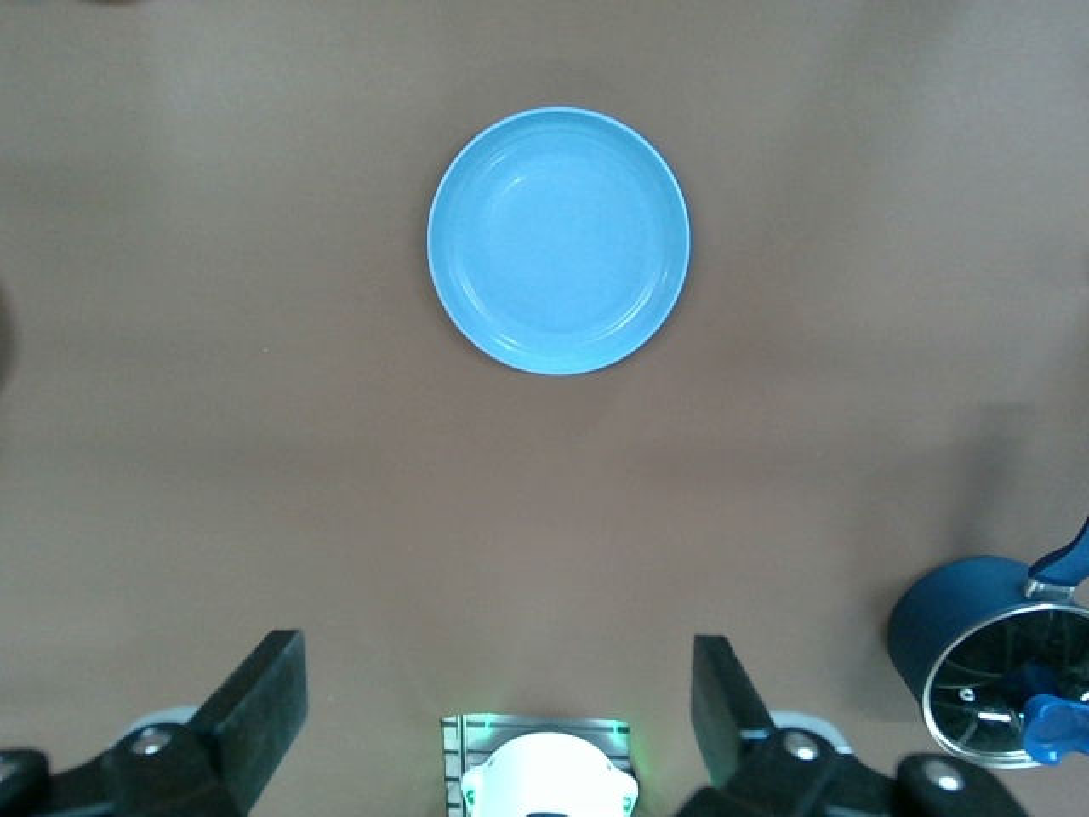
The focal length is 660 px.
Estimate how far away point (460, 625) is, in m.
0.64
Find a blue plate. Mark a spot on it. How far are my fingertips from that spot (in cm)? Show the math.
Where the fingertips would meet: at (505, 651), depth ≈ 16.4 cm
Blue plate: at (557, 228), depth ≈ 51.3 cm
Ahead = object depth - fingertip depth = 51.3 - 16.4 = 34.9 cm
Right of the fingertips ≈ 1.7 cm
Down from the fingertips ≈ -20.2 cm
Distance = √(ahead² + right² + down²) = √(34.9² + 1.7² + (-20.2)²) = 40.4 cm
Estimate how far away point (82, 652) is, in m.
0.67
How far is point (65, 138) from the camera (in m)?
0.51
